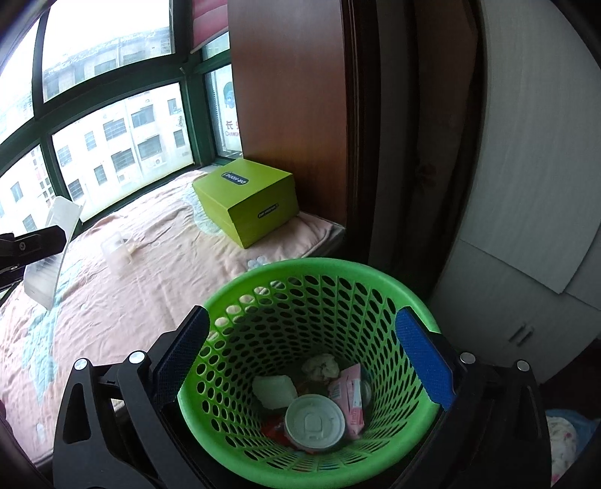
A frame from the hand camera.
Operator: Depth reading at the spot at 248,385? Use cm. Just the number.
Robot: 30.7
Operator: From the green basket at 311,271, how far is the white lid at 315,421? Use cm. Just the number.
Robot: 24.1
Operator: How much distance lies between the pink carton at 351,395 and the spot at 343,45, point to point? Use cm. Just the number.
Robot: 53.6
Operator: Less than 20 cm from the camera: is that where the green basket at 311,271 is?
Robot: No
Operator: Need depth of the pink carton at 351,395 from the camera. Use cm. Just the number.
Robot: 31.1
Operator: Distance of the spot at 412,216 from the lens? Use cm. Just the number.
Robot: 66.4
Operator: Is the spot at 191,302 out past 50 cm from the camera?
Robot: No
